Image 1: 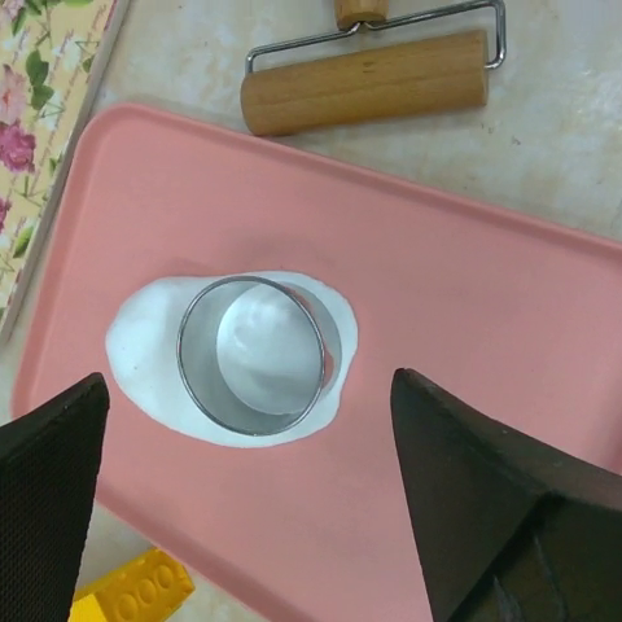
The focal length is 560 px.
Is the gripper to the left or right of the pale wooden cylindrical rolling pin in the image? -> left
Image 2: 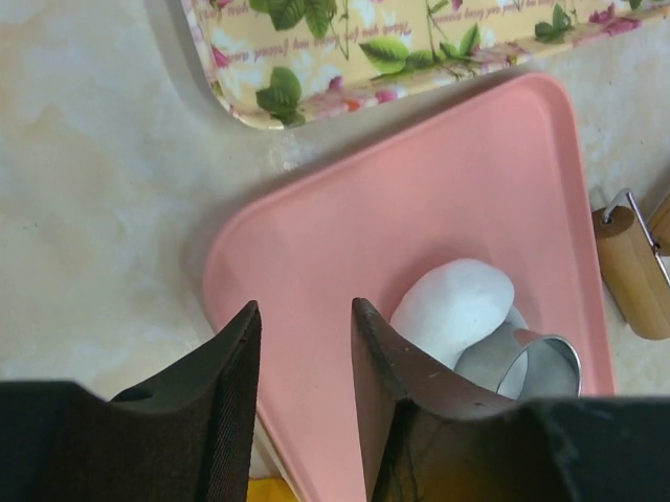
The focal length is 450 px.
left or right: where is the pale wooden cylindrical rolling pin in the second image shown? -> right
